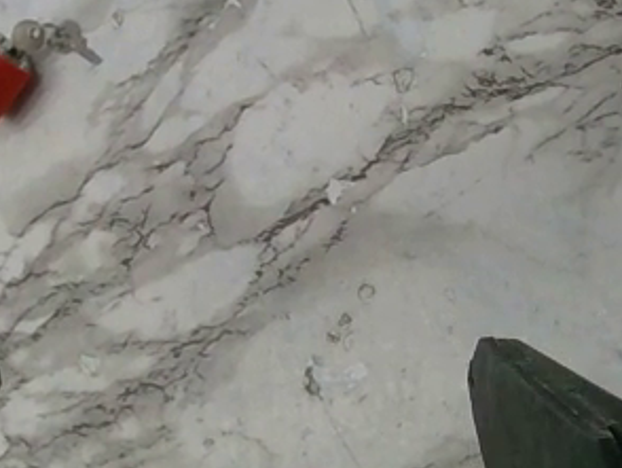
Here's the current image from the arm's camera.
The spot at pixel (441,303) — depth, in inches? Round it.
The depth is 10 in.

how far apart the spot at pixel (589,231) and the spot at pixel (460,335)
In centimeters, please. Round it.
Around 5 cm, point to point.

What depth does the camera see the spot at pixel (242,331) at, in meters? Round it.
Close to 0.30 m.

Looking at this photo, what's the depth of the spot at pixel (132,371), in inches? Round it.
About 12 in from the camera.

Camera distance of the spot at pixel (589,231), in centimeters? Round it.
The spot at pixel (589,231) sits about 25 cm away.

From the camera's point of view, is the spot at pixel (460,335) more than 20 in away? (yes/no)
No

